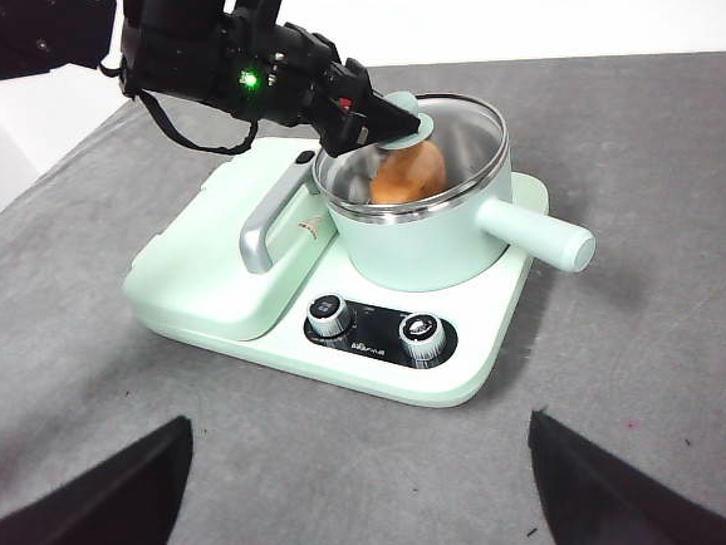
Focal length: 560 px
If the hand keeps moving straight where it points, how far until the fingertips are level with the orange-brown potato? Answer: Looks like 13.6 in.
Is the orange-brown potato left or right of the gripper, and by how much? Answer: Best guess: 1.6 in to the right.
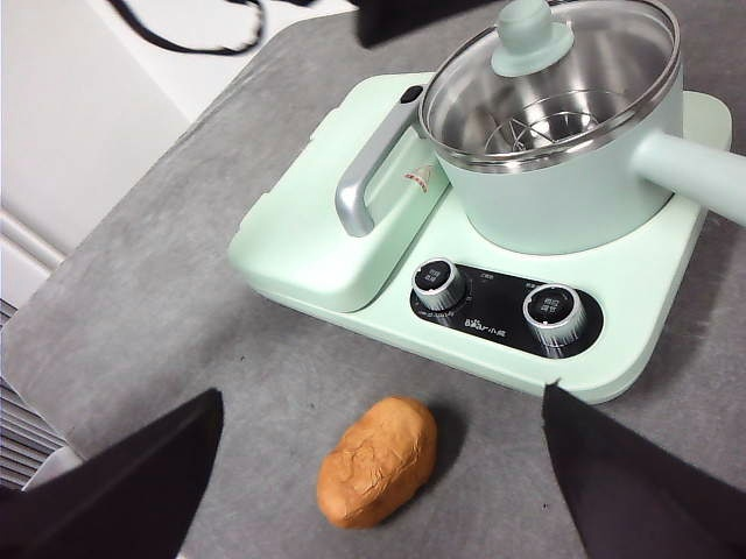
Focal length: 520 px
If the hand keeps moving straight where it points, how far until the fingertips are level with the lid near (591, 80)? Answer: Looks like 9.5 in.
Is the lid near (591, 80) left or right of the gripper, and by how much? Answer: Best guess: 5.0 in to the right.
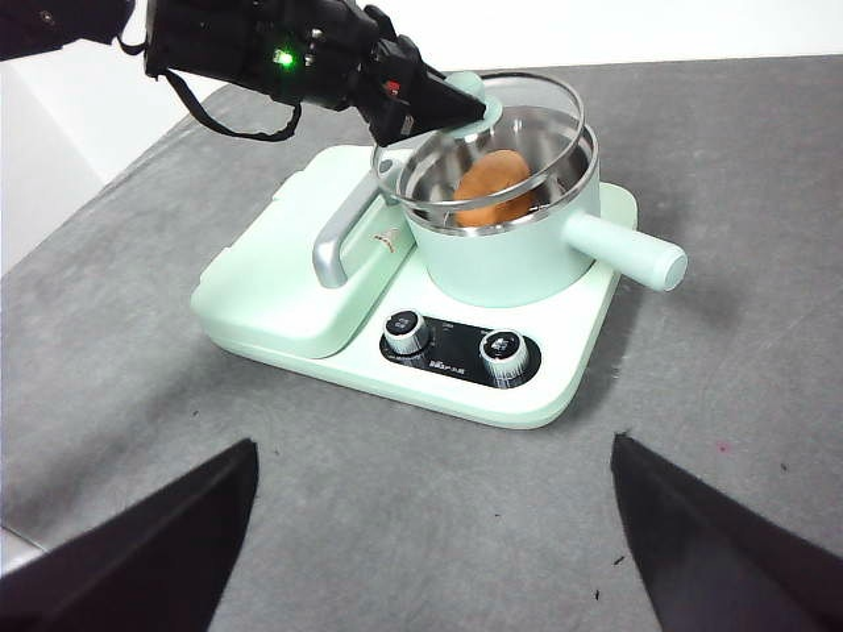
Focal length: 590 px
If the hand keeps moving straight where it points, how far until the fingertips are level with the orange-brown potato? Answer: Looks like 14.0 in.
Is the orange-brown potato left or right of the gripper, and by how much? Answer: Best guess: 2.1 in to the right.
